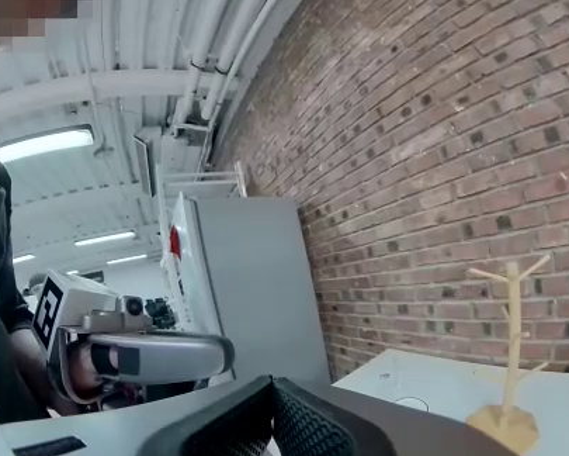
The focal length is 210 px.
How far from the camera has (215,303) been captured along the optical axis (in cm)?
74.0

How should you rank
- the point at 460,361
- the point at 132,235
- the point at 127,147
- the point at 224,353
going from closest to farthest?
the point at 224,353
the point at 460,361
the point at 127,147
the point at 132,235

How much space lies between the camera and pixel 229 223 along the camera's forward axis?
87.0 centimetres

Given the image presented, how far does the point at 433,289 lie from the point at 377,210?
0.342m

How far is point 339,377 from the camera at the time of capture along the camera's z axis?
959 mm

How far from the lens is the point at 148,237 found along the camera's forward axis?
3583 mm

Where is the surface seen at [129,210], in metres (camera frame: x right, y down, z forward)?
(-2.664, -0.405, 3.249)

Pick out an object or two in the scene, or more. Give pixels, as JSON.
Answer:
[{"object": "tree", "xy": [514, 348]}]

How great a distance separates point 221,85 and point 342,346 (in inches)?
72.08

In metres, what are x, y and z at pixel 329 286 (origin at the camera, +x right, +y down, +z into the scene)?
(0.226, 0.284, 1.018)

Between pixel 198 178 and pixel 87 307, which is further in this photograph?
pixel 198 178

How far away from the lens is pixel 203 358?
4.38 inches

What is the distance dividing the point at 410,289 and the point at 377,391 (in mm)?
365

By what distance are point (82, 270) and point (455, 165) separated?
5.108 m

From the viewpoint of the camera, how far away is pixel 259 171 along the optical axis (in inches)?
60.01

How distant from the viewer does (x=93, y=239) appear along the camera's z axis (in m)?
3.065

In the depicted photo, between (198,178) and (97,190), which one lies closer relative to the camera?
(198,178)

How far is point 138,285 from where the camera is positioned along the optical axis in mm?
3385
